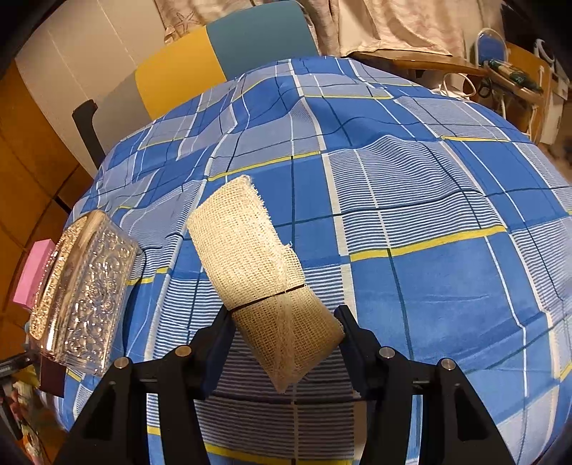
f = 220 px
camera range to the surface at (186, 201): 28.2 cm.
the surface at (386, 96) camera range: 30.4 cm.
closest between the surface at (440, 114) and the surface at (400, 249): The surface at (400, 249).
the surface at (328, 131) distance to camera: 27.9 cm.
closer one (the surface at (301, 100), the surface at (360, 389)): The surface at (360, 389).
